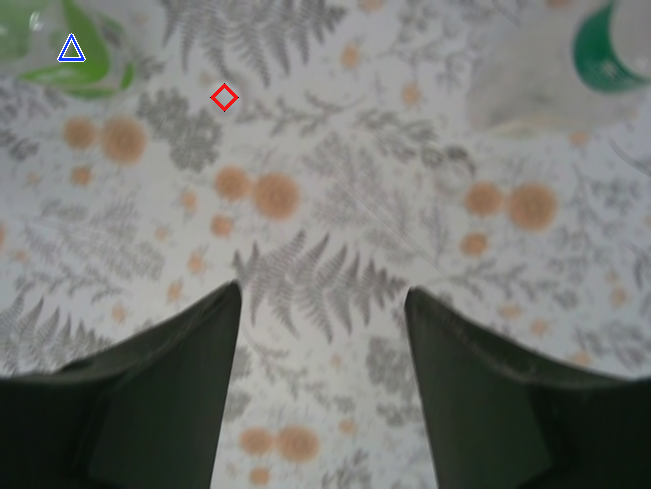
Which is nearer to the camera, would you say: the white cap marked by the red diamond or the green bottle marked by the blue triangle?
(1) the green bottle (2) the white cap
1
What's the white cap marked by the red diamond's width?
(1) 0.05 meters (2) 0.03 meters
2
